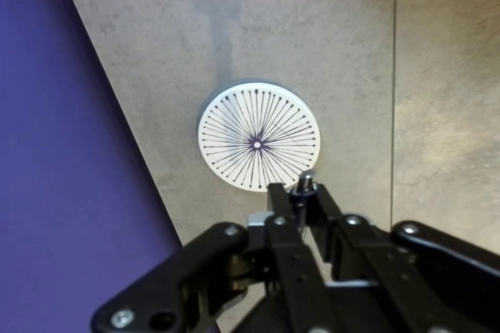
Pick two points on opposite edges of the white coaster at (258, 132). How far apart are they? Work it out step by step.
Physical size ≈ 10.2 cm
Opposite edges: (200, 149), (316, 123)
Size in the image = √((316 − 200)² + (149 − 123)²) = 119 px
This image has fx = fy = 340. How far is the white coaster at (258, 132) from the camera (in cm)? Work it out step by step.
Depth = focal length × physical size / size in the image = 340 × 10.2 / 119 = 29.1 cm
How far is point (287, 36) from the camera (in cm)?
24.4
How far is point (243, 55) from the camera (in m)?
0.257
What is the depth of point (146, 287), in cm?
9.2
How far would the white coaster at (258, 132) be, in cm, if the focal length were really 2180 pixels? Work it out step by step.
Depth = focal length × physical size / size in the image = 2180 × 10.2 / 119 = 186.9 cm
